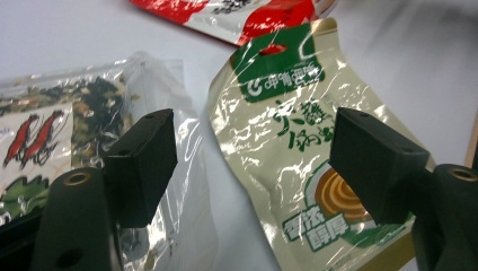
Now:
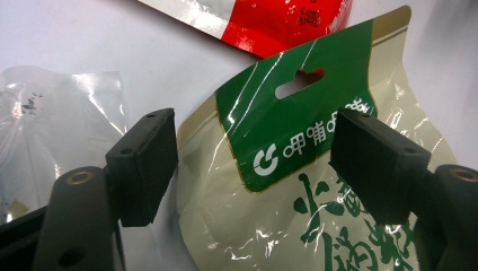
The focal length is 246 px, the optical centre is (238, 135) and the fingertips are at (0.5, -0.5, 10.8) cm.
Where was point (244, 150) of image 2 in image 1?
[243, 79]
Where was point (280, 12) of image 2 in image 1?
[267, 28]
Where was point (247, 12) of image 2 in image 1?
[251, 30]
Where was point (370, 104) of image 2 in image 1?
[319, 68]
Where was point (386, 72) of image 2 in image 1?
[329, 53]
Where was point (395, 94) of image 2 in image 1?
[337, 65]
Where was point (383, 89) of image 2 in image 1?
[328, 62]
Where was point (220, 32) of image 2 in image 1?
[236, 40]
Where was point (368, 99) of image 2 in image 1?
[317, 65]
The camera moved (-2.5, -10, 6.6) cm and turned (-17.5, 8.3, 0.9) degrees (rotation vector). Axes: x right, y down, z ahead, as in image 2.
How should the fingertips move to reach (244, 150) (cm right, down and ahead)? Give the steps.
In image 1: (243, 79)
Lens distortion: small
Without the rotation = (243, 79) rotated by (17.5, -8.3, -0.9) degrees = (204, -10)
Shift in y = -10 − 150 = -160 px
Pixels from centre = -10 − 135 = -145 px
Depth = (focal length × move down − pixels from centre × move ahead) ÷ shift = (246 × (-10) − (-145) × 6.6) ÷ (-160) = (-2460 − (-957)) ÷ (-160) = -1503 ÷ (-160) = 9.4 cm
Right of the camera = (x − centre x) × depth ÷ focal length = (244 − 238) × 9.4 ÷ 246 = 0.2 cm
Down from the camera = (y − centre y) × depth ÷ focal length = (150 − 135) × 9.4 ÷ 246 = 0.6 cm
Offset = (right, down, depth) − fingertips = (0.2, 0.6, 9.4) − (0.5, -0.5, 10.8) = (-0.3, 1.1, -1.4) cm
Between the fingers? yes
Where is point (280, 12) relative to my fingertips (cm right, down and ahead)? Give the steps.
In image 1: (267, 28)
Lens distortion: small
Without the rotation = (267, 28) rotated by (17.5, -8.3, -0.9) degrees = (231, -78)
Shift in y = -78 − 12 = -90 px
Pixels from centre = -78 − 135 = -213 px
Depth = (focal length × move down − pixels from centre × move ahead) ÷ shift = (246 × (-10) − (-213) × 6.6) ÷ (-90) = (-2460 − (-1405.8)) ÷ (-90) = -1054.2 ÷ (-90) = 11.7 cm
Right of the camera = (x − centre x) × depth ÷ focal length = (280 − 238) × 11.7 ÷ 246 = 2.0 cm
Down from the camera = (y − centre y) × depth ÷ focal length = (12 − 135) × 11.7 ÷ 246 = -5.8 cm
Offset = (right, down, depth) − fingertips = (2.0, -5.8, 11.7) − (0.5, -0.5, 10.8) = (1.5, -5.3, 0.9) cm
Between the fingers? no
